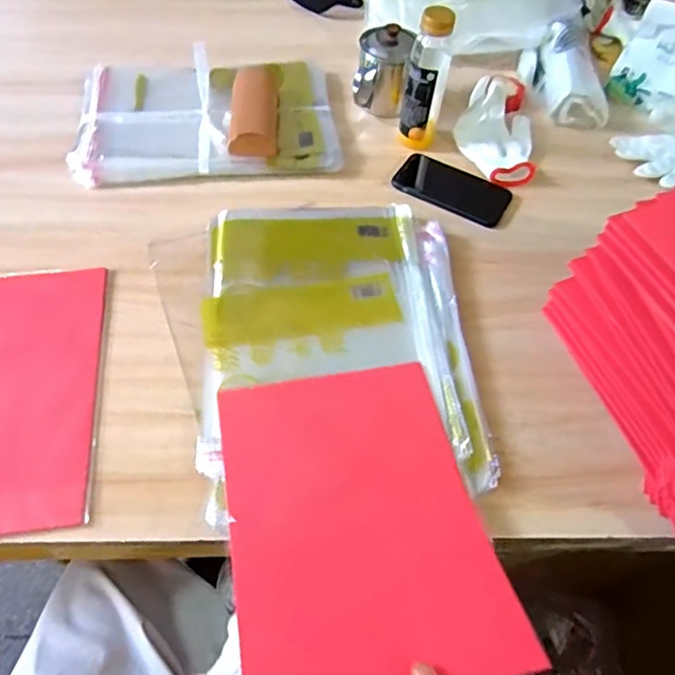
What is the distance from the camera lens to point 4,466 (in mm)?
526

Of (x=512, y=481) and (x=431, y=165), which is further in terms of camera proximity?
(x=431, y=165)

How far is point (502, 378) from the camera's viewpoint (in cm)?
60.5

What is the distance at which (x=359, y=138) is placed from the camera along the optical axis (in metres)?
0.833

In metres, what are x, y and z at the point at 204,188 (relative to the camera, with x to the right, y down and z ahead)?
(-0.169, -0.189, 0.735)

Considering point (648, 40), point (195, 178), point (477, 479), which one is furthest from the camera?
point (648, 40)

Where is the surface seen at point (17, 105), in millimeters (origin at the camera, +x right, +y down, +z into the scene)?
(-448, -325, 810)

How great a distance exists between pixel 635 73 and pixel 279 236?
0.598 meters

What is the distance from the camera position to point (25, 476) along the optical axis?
520 mm

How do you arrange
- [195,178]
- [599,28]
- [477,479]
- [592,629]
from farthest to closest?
[592,629], [599,28], [195,178], [477,479]

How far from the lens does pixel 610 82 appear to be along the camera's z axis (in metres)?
0.877

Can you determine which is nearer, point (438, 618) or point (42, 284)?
point (438, 618)

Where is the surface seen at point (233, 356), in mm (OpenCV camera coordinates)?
(-105, 19, 586)

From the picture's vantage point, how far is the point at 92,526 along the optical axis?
1.633 ft

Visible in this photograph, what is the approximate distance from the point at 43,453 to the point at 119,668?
0.206 metres

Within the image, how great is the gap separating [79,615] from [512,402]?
18.47 inches

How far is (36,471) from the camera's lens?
20.58 inches

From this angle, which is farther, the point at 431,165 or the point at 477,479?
the point at 431,165

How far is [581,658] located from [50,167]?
1.239 m

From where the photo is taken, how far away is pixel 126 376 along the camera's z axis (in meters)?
0.586

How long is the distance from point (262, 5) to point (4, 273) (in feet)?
2.233

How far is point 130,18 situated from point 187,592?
93.7cm

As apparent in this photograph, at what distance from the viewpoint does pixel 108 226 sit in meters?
0.693
